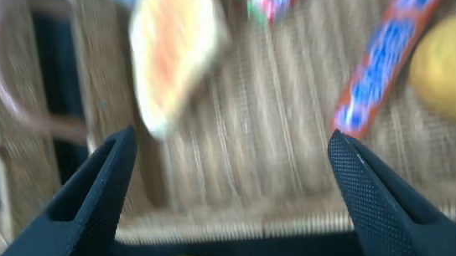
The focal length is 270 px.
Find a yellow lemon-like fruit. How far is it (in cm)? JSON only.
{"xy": [445, 69], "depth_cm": 16.6}
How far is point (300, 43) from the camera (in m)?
0.234
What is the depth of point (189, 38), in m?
0.206
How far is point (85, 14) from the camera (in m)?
0.229
